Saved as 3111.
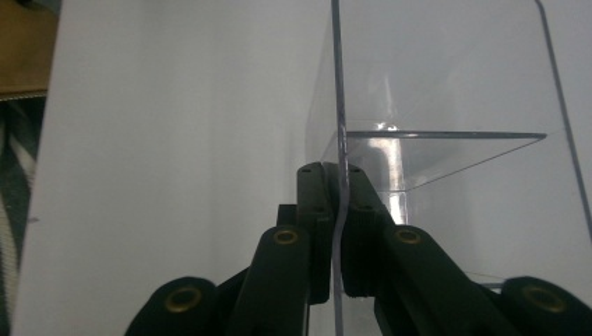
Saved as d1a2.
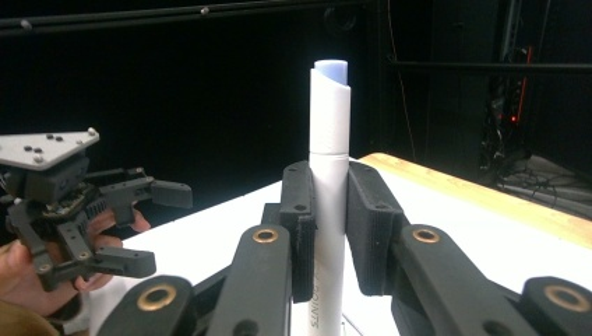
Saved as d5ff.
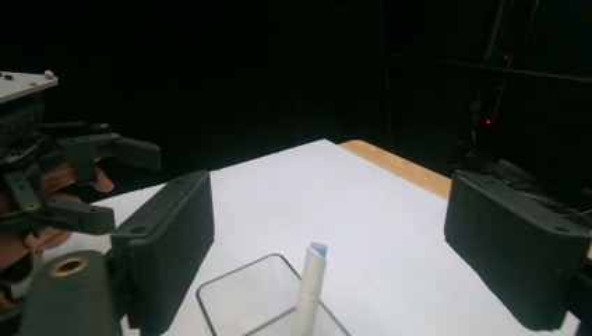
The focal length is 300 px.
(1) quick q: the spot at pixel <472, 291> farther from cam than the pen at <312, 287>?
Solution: Yes
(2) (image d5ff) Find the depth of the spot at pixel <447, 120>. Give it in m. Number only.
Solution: 1.60
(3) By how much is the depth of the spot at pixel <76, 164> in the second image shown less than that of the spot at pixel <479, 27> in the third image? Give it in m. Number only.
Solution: 1.18
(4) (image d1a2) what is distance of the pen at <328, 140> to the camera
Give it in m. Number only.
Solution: 0.10
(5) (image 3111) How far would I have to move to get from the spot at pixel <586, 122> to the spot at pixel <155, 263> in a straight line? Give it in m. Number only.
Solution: 0.31
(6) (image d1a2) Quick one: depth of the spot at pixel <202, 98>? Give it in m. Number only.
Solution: 0.97
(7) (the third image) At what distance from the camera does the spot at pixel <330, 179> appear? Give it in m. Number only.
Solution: 0.52
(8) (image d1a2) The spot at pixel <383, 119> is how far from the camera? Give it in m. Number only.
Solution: 1.43
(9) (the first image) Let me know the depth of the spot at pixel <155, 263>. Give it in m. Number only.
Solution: 0.18
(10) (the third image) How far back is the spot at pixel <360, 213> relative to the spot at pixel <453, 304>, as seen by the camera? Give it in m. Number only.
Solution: 0.14
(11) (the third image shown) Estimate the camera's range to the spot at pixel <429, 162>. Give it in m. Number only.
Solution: 1.72
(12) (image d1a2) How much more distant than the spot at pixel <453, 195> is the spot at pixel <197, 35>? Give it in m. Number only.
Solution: 0.40
